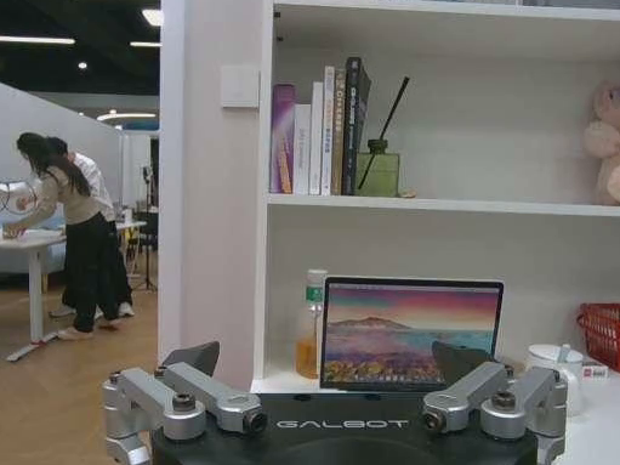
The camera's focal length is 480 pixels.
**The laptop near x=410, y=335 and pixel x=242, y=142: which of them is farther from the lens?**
pixel x=242, y=142

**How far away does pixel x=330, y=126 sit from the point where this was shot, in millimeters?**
~899 mm

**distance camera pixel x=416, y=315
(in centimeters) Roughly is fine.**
~80 cm

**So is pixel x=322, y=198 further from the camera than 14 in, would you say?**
yep

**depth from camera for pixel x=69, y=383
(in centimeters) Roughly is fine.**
~262 cm

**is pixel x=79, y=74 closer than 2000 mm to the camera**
nope

